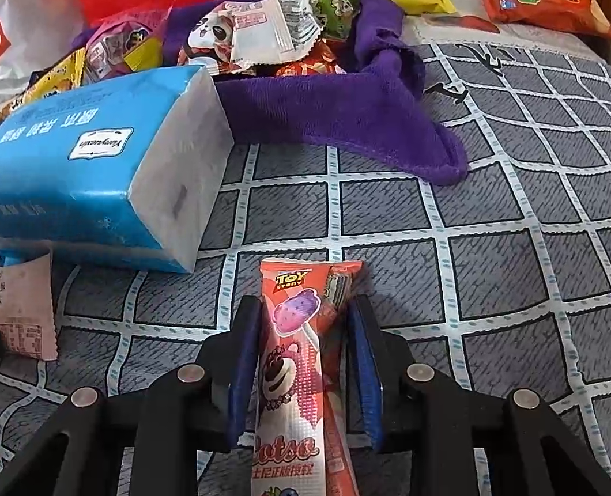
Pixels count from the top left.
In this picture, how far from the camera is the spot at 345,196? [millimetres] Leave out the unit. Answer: 159
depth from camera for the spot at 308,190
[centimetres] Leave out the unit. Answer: 16.4
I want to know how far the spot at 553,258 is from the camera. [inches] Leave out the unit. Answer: 4.8
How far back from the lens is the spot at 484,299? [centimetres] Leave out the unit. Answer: 11.9
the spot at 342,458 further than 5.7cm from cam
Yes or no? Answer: yes
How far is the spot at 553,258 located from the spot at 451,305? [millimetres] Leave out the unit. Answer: 52
